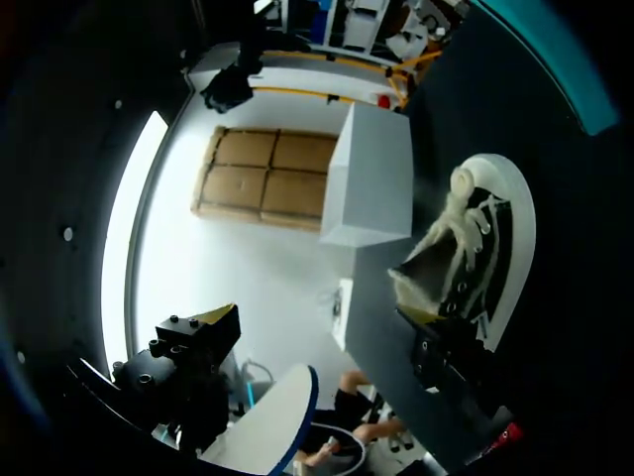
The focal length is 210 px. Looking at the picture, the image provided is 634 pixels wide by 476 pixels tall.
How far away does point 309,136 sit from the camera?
160.5 centimetres

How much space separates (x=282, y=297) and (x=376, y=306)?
1.171 m

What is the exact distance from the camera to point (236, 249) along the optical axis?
1560 mm

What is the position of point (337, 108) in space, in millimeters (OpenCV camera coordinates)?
(195, -1232, 1783)

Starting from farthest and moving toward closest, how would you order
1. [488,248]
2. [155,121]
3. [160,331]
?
1. [155,121]
2. [488,248]
3. [160,331]

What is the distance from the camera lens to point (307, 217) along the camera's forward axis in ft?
4.891

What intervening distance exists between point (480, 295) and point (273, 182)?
5.039 ft

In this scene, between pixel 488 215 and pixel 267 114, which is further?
pixel 267 114

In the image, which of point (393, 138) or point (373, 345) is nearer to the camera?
point (393, 138)

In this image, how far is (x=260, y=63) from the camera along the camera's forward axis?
144.8cm

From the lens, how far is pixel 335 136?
5.279ft

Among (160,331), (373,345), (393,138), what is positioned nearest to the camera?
(160,331)

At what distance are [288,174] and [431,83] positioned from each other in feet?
4.362

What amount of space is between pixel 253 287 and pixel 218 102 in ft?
4.595

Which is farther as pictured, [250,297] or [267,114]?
[267,114]

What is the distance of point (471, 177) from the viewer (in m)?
0.140

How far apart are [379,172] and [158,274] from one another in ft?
6.338

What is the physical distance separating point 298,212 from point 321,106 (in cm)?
114.4

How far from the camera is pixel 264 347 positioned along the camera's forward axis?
1.470 meters

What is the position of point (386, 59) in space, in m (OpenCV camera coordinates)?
(0.736, -1.851, 1.555)

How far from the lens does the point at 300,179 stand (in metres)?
1.533

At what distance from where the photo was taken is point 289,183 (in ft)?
5.010

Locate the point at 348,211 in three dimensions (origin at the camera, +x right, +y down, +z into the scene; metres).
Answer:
(0.054, -0.041, 0.366)
